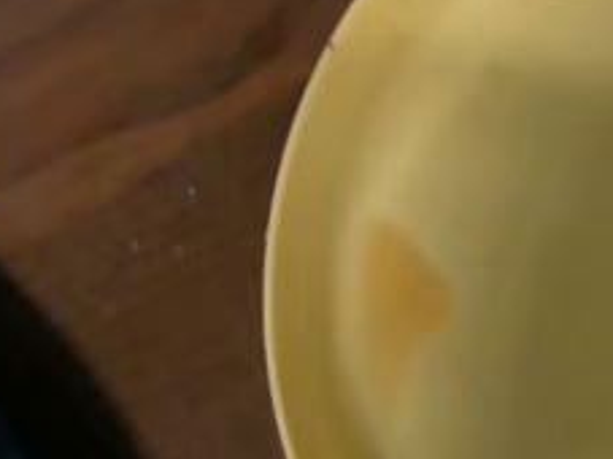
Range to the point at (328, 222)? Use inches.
6.5 inches
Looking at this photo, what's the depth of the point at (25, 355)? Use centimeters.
21.2 centimeters
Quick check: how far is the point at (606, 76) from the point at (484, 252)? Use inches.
1.6 inches
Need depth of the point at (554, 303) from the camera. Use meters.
0.162 meters
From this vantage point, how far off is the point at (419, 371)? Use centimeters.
16.4 centimeters
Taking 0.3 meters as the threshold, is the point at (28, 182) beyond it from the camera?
no
